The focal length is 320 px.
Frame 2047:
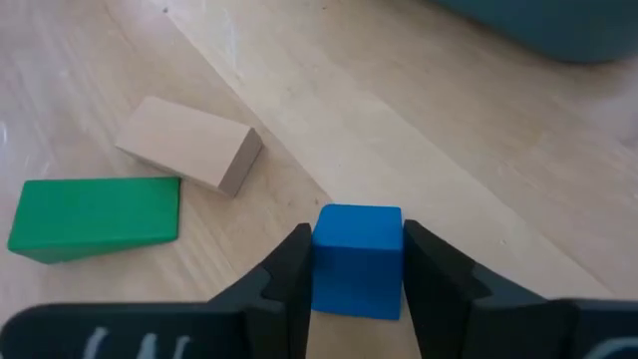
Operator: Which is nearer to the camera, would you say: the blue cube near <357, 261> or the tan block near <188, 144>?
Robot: blue cube
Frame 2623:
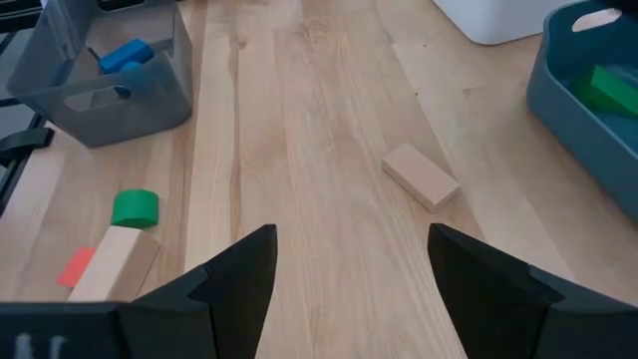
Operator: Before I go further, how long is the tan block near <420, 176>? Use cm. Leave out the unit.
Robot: 6
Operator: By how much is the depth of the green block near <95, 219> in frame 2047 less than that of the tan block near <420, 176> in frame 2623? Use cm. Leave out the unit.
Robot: 13
